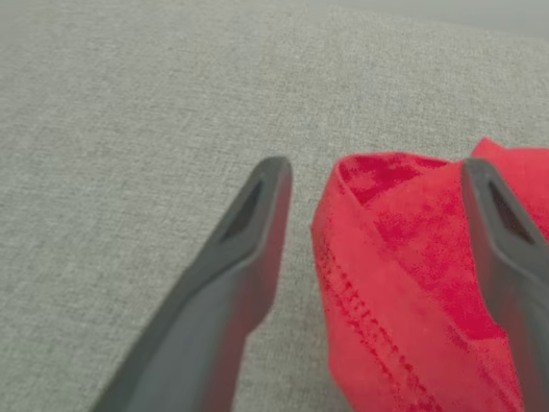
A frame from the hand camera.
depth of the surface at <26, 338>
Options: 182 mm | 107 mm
182 mm
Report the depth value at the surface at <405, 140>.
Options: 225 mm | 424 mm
225 mm
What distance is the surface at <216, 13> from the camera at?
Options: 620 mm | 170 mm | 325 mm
325 mm
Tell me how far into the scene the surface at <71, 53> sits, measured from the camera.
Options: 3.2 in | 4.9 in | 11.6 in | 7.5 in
11.6 in
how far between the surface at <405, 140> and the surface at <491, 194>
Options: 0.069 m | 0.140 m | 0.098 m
0.140 m
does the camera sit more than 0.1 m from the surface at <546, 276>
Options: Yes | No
No
